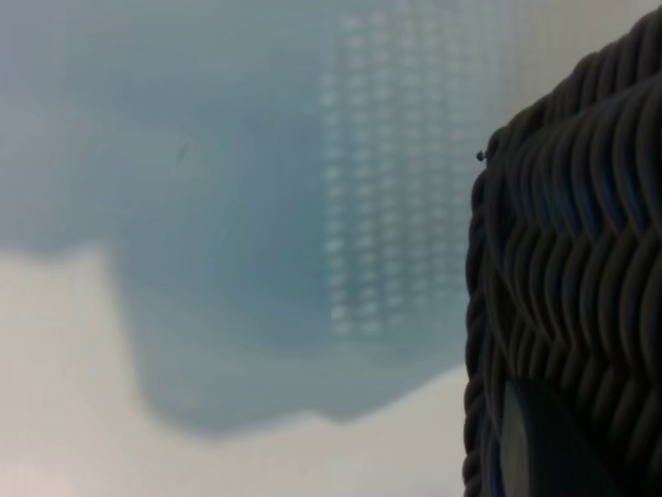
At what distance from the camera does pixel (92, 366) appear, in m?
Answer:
Close to 0.173 m.
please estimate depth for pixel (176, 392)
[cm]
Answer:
19.0 cm from the camera.
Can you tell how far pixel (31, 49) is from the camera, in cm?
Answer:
It's 15.1 cm away.
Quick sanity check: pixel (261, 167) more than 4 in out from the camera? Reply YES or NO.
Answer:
YES
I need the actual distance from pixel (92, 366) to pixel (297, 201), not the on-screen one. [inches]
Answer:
3.6 in or so.
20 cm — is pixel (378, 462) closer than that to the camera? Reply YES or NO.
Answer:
NO
